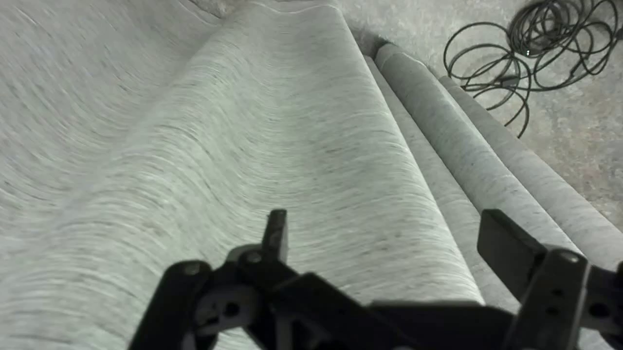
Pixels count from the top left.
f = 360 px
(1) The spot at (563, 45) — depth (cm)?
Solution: approx. 120.3 centimeters
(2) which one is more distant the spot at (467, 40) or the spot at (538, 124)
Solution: the spot at (538, 124)
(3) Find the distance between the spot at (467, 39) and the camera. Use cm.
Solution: approx. 117.7 centimeters
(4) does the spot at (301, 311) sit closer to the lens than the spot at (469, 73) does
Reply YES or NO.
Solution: YES
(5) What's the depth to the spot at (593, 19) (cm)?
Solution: approx. 116.0 centimeters
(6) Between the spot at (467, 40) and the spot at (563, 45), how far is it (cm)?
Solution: approx. 33.3 centimeters
